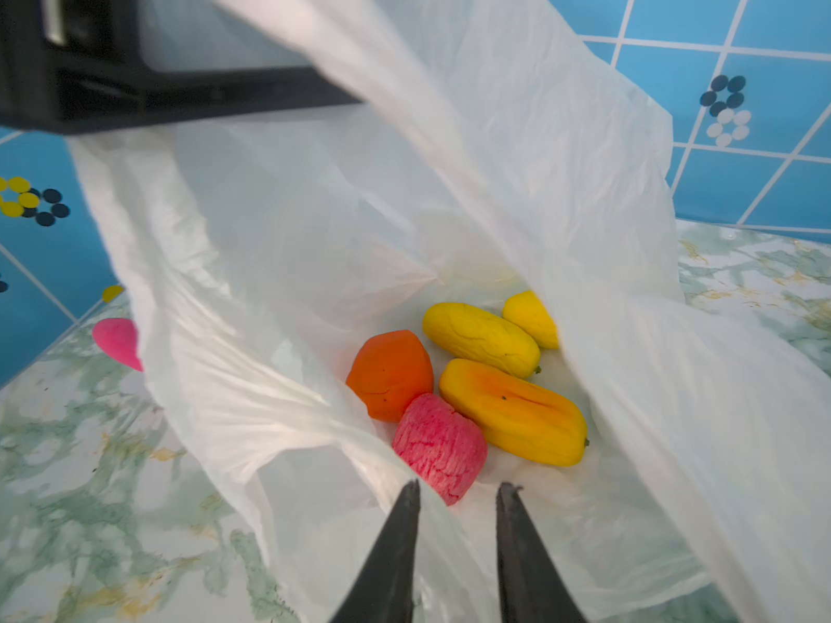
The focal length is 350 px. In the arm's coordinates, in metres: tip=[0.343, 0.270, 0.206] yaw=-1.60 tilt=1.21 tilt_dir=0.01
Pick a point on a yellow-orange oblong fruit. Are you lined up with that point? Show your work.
Yellow-orange oblong fruit: pixel (527, 418)
Where the gripper would land if lowered vertically: (484, 584)
Gap right in the image ≈ 0.040 m
Gap up in the image ≈ 0.088 m
Image right, in the arm's axes = (cos(yaw), sin(yaw)) = (cos(-1.60), sin(-1.60)) = (-0.029, -1.000)
Image up, in the arm's axes = (-sin(yaw), cos(yaw)) = (1.000, -0.029)
Move = gap right · image right + gap up · image up = 0.040 · (-0.029, -1.000) + 0.088 · (1.000, -0.029) = (0.087, -0.043) m
New position = tip + move = (0.343, 0.270) + (0.087, -0.043) = (0.430, 0.227) m
Length of the move = √(0.087² + (-0.043)²) = 0.097 m
Lined up (within 0.02 m)? 0.097 ≥ 0.02, so no
